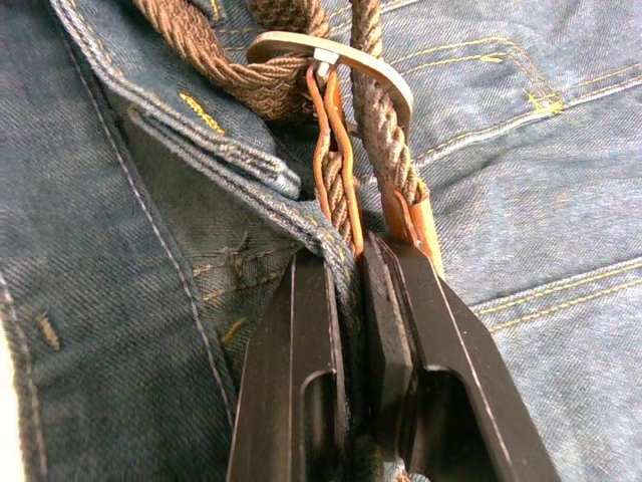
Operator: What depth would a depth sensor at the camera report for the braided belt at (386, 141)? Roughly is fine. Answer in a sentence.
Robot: The depth at the braided belt at (386, 141) is 9 cm.
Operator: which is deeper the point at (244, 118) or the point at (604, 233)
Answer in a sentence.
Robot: From the camera's viewpoint, the farther of the point at (244, 118) and the point at (604, 233) is the point at (604, 233).
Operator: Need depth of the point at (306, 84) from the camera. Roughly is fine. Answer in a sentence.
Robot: The distance between the camera and the point at (306, 84) comes out to 10 cm.
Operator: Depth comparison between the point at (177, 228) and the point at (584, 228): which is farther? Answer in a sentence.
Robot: For the point at (177, 228) versus the point at (584, 228), the deeper object is the point at (584, 228).
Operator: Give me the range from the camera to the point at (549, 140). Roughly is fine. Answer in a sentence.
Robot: From the look of it, the point at (549, 140) is 15 cm from the camera.
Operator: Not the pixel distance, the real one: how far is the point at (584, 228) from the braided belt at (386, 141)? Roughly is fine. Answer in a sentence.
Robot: The real-world distance between the point at (584, 228) and the braided belt at (386, 141) is approximately 10 cm.
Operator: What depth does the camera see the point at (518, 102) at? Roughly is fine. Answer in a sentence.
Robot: The point at (518, 102) lies at roughly 15 cm from the camera.
